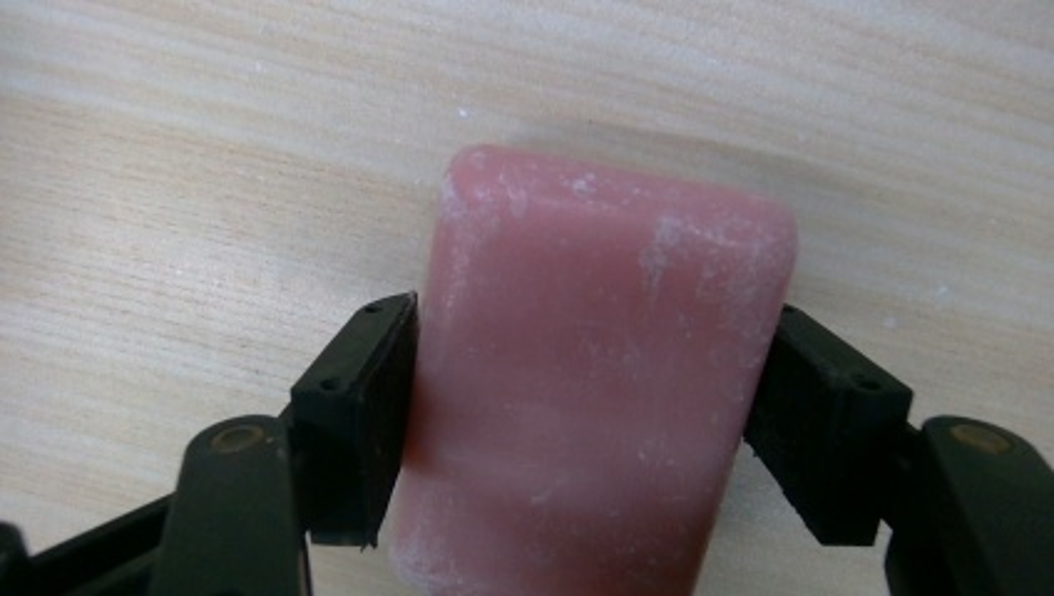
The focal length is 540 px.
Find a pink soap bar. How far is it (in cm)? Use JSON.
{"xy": [610, 271], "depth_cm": 6.8}
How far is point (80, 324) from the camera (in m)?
0.12
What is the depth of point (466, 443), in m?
0.07
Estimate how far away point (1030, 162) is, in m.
0.09
